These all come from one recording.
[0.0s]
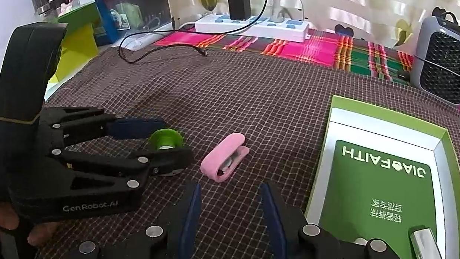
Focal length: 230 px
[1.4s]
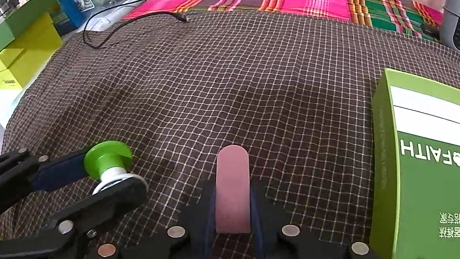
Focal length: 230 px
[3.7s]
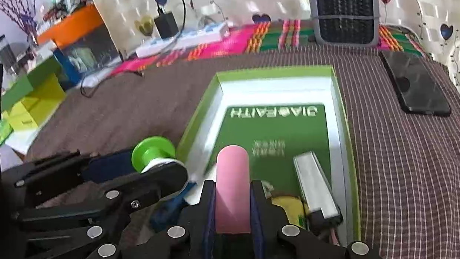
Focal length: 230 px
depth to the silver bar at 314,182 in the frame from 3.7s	15.8 centimetres.
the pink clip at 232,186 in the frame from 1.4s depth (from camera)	11.5 centimetres.
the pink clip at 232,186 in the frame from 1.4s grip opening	1.8 centimetres.
